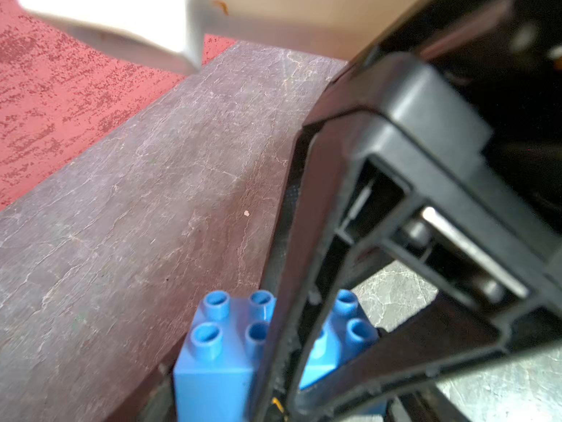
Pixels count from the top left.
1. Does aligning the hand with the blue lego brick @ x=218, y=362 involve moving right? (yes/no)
no
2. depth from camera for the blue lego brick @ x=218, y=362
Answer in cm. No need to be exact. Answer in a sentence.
I'd say 7 centimeters.
